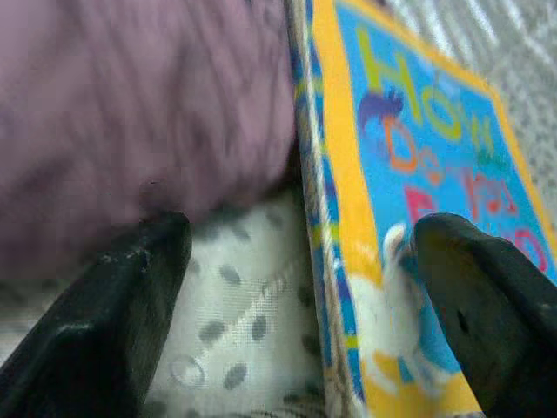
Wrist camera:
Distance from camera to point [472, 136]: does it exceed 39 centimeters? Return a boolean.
false

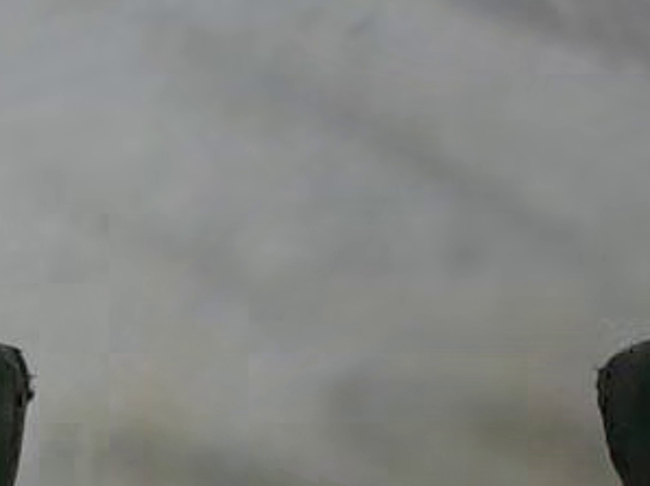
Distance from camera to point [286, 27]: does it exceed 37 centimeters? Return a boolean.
false

